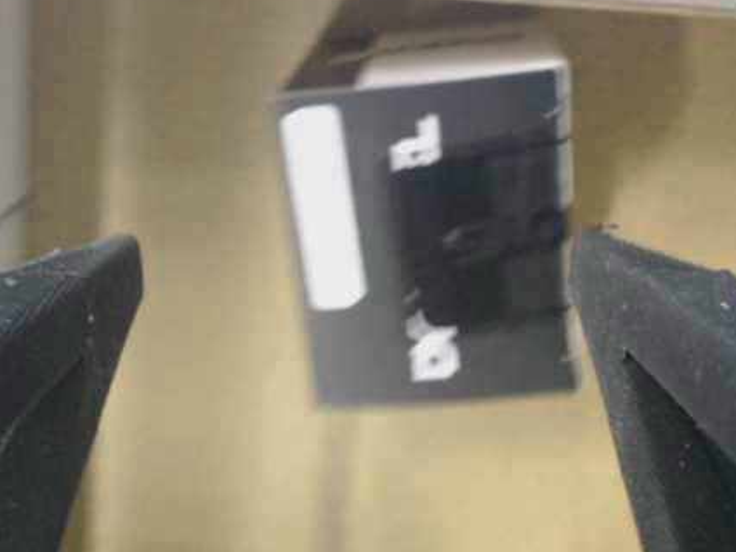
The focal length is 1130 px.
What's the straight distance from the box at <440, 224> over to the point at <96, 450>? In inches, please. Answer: 4.9
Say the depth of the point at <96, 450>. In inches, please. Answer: 10.8
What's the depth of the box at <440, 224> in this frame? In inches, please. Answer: 7.5
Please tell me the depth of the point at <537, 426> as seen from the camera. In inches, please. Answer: 10.4
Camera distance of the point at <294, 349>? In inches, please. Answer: 10.2
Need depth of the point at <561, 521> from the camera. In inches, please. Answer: 10.7
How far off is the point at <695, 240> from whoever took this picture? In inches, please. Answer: 9.6
